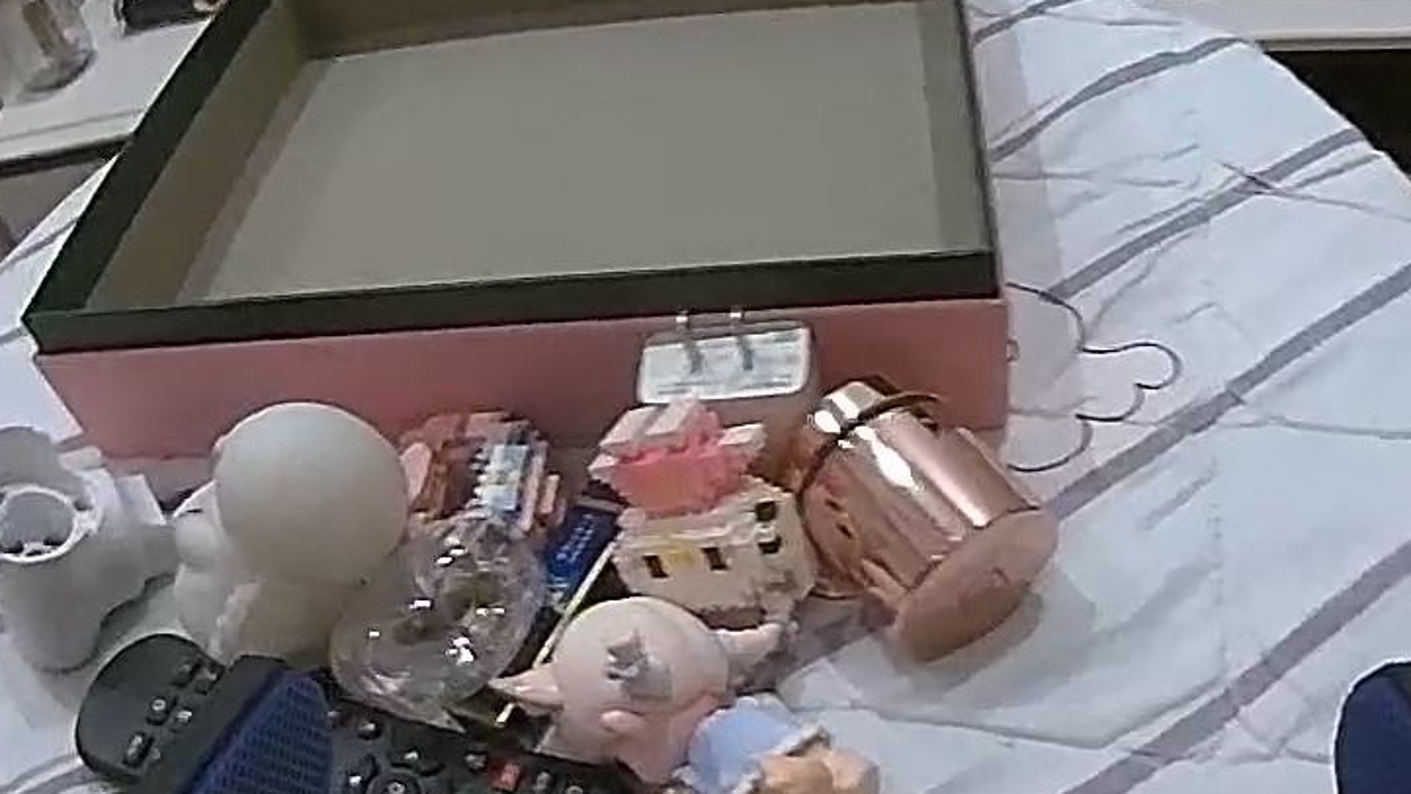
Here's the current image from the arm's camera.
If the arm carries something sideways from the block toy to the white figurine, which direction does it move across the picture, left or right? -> left
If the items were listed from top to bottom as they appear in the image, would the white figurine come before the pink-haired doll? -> yes
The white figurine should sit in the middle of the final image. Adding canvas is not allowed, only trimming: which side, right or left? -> right
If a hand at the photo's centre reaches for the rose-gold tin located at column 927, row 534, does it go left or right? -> right
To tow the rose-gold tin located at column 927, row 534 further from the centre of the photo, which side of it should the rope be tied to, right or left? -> right
